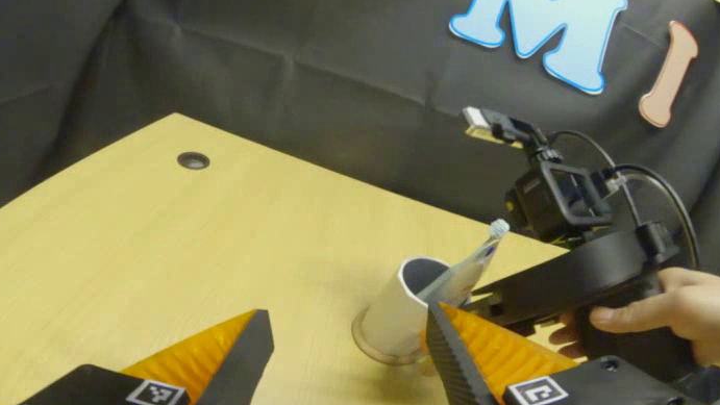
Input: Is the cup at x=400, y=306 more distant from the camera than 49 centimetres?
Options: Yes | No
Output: No
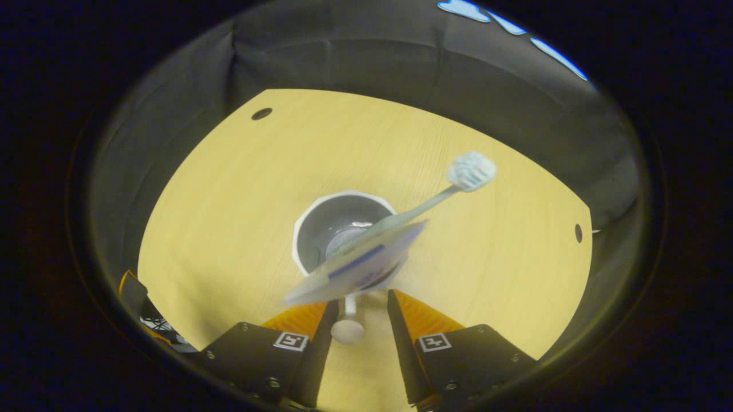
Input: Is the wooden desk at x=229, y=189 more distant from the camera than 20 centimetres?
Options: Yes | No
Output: Yes
